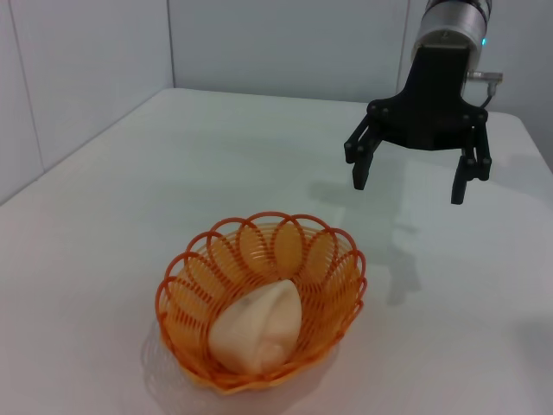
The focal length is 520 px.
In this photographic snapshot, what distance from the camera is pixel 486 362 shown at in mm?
341

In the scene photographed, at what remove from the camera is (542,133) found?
79.0 centimetres

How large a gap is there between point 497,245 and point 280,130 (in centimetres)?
32.0

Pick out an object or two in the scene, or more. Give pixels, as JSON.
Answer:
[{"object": "pastry", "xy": [257, 327]}, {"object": "basket", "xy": [262, 298]}]

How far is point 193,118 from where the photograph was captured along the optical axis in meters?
0.716

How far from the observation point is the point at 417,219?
1.633 feet

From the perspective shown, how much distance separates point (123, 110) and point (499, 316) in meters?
0.521

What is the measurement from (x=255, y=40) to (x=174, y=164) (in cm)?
30.7

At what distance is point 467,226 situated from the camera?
0.490 m

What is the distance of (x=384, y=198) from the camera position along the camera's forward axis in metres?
0.532

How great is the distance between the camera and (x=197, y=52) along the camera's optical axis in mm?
821

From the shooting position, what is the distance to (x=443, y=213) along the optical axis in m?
0.508

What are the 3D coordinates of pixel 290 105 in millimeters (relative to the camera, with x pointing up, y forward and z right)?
(153, 774, 29)

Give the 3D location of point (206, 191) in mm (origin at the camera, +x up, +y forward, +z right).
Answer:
(19, 531, -64)

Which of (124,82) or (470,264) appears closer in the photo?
(470,264)

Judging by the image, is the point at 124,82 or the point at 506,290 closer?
the point at 506,290

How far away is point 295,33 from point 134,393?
0.610m

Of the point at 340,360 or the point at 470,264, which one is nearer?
the point at 340,360
